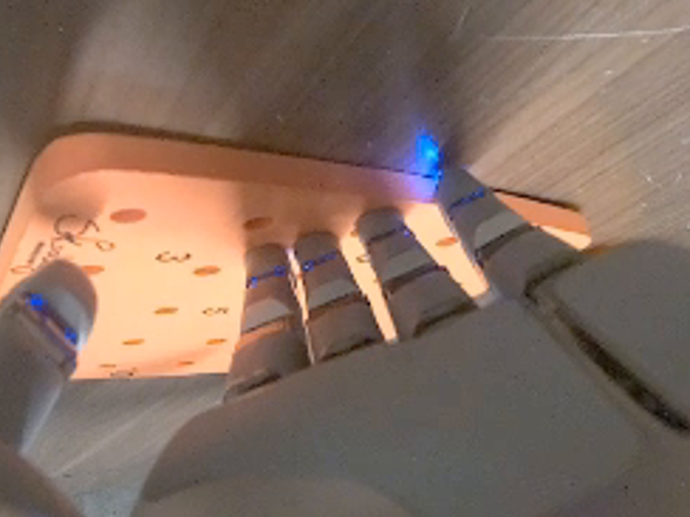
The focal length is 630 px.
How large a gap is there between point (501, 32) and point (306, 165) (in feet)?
0.17

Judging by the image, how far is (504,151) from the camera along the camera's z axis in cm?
17.1

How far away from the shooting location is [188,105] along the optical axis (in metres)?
0.13

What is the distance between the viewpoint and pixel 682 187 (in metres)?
0.22

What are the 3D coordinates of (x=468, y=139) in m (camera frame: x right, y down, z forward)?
(0.031, -0.028, 0.160)

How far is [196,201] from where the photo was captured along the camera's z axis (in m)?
0.14

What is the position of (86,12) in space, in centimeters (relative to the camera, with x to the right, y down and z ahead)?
(-4.2, -3.7, 9.9)

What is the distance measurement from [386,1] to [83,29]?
5.2 centimetres

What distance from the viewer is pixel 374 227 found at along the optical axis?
0.499 ft

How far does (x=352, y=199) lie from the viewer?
15.0 centimetres

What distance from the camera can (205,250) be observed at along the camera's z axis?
0.15 meters

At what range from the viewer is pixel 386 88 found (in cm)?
13.4

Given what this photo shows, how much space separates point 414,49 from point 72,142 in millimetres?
70

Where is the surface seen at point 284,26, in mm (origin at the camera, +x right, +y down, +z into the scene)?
(-11, -39, 111)

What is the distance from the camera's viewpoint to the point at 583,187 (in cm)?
20.7

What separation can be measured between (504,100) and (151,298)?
0.336 ft
